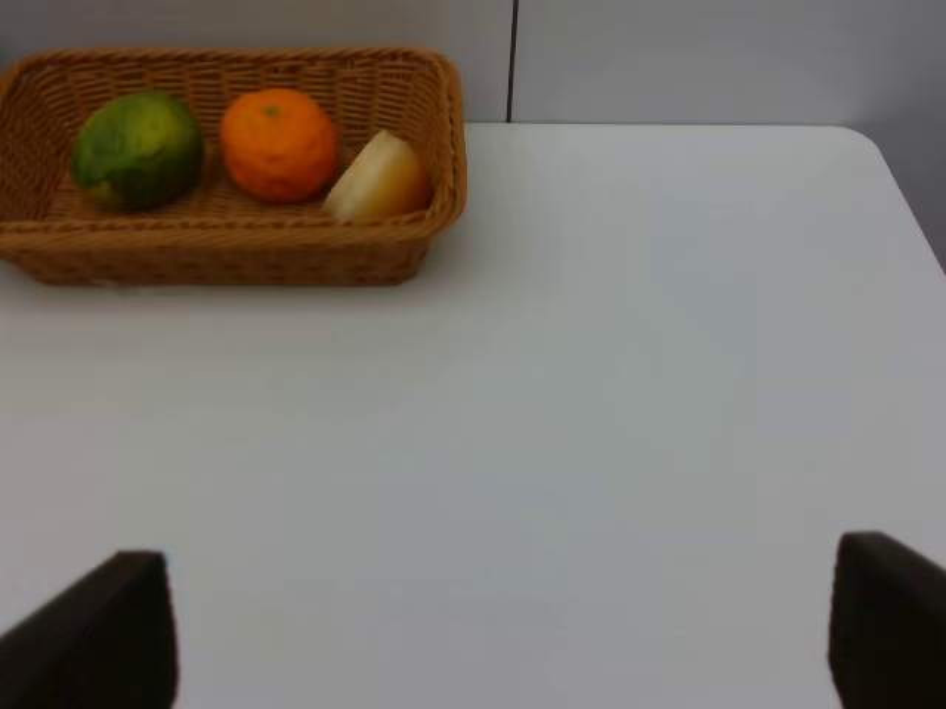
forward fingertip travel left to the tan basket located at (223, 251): 15.1 in
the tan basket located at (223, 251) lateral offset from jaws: 5.5 in to the left
